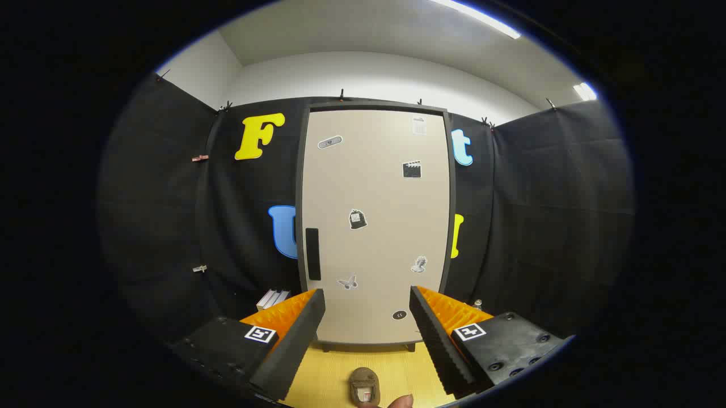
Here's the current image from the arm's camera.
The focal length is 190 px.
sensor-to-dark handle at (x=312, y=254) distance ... 45.2 cm.
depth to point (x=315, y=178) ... 44.1 cm.
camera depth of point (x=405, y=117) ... 42.8 cm.
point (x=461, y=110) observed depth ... 102.7 cm.
